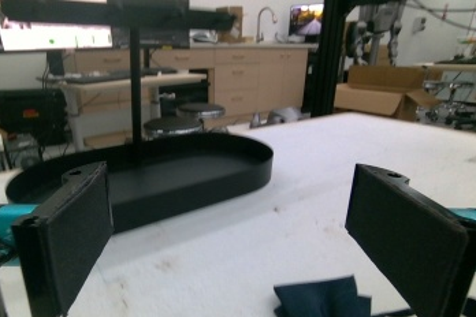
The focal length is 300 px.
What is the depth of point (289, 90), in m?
3.690
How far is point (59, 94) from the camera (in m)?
2.559
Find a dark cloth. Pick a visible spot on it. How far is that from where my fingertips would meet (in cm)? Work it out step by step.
Where the fingertips would meet: at (225, 183), depth: about 11.4 cm
Dark cloth: at (320, 301), depth: about 17.1 cm
Ahead = object depth - fingertip depth = 17.1 - 11.4 = 5.7 cm
Right of the fingertips: about 6.0 cm
Down from the fingertips: about 7.2 cm
Total distance = sqrt(ahead^2 + right^2 + down^2) = sqrt(5.7^2 + 6.0^2 + 7.2^2) = 11.0 cm
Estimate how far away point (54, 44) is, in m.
1.559
